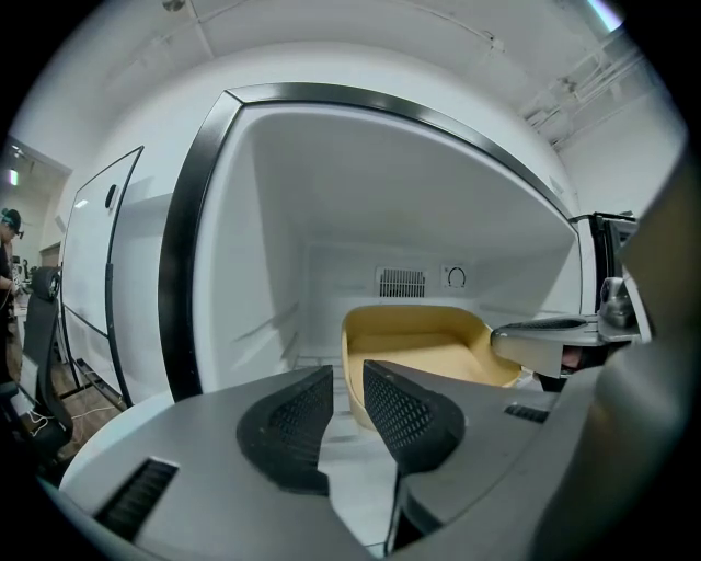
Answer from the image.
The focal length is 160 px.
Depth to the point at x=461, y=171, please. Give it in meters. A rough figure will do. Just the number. 0.08
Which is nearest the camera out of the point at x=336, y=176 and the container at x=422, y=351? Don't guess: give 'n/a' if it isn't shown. point at x=336, y=176
